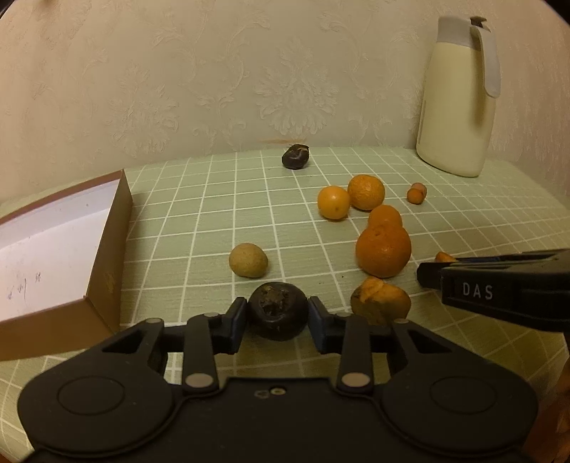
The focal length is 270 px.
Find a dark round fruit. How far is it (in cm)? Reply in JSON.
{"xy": [276, 309], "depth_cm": 13.9}
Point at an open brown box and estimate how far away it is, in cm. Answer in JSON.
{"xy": [106, 256], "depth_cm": 16.7}
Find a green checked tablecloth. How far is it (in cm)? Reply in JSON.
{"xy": [213, 221], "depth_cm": 25.7}
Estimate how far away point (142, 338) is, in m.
0.084
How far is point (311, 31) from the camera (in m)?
0.318
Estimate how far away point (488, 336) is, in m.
0.138
